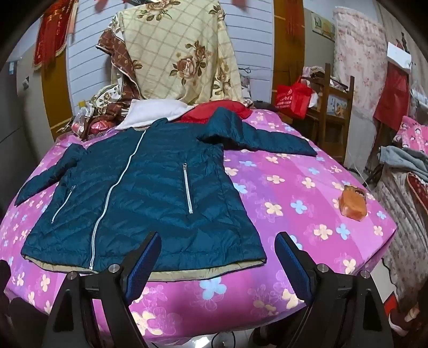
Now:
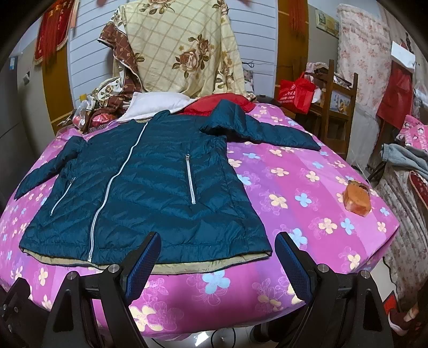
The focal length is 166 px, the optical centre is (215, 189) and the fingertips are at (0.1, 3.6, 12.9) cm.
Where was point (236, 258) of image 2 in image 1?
[232, 265]
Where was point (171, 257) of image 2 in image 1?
[169, 265]
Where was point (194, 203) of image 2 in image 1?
[191, 212]
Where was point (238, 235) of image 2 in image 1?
[234, 243]
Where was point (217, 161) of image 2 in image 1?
[214, 170]
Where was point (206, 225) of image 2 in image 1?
[202, 234]
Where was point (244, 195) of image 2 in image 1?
[239, 204]
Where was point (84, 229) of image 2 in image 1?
[85, 237]
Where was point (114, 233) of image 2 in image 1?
[115, 242]
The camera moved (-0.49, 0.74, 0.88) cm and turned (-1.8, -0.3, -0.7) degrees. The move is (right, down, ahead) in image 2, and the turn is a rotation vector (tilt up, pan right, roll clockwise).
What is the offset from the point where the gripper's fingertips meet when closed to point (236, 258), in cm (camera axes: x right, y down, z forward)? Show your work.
Same point in image 1: (232, 265)
Lens distortion: small
With the camera's turn undone = (232, 265) rotated by (1.8, 0.3, 0.7) degrees = (232, 259)
Parallax in x = 232 - 236 = -4 px, too small to triangulate
Depth by eye ≈ 21.3 cm
Right of the camera ≈ 3.0 cm
Down from the camera ≈ 9.4 cm
From the fingertips = (right, down, depth) - fingertips = (3.0, 9.4, 21.3) - (0.1, 3.6, 12.9) = (2.9, 5.8, 8.4) cm
Would the fingertips close on that exact spot? no
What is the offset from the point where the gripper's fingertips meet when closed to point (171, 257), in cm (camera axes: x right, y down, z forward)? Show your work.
Same point in image 1: (169, 265)
Lens distortion: too large to triangulate
Depth by eye ≈ 20.3 cm
Right of the camera ≈ -5.9 cm
Down from the camera ≈ 9.1 cm
From the fingertips = (right, down, depth) - fingertips = (-5.9, 9.1, 20.3) - (0.1, 3.6, 12.9) = (-6.0, 5.5, 7.4) cm
Would the fingertips close on that exact spot? no
